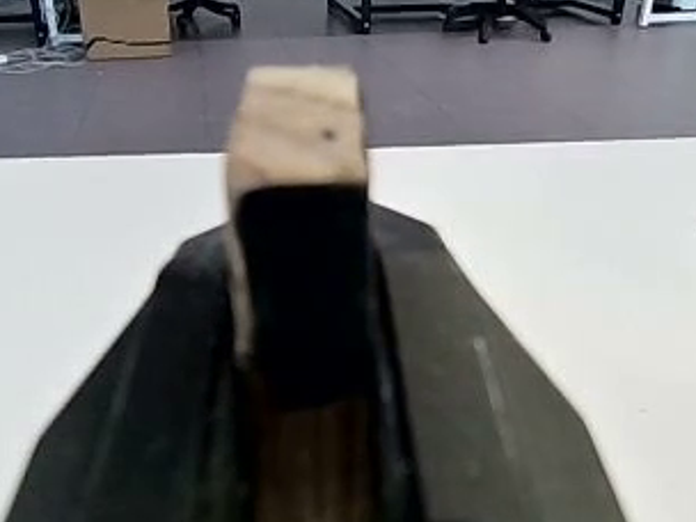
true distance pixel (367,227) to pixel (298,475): 3.0 centimetres
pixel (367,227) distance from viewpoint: 6.6 centimetres
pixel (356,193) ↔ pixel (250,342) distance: 1.9 centimetres
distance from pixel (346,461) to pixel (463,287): 2.3 centimetres
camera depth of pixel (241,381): 7.1 centimetres
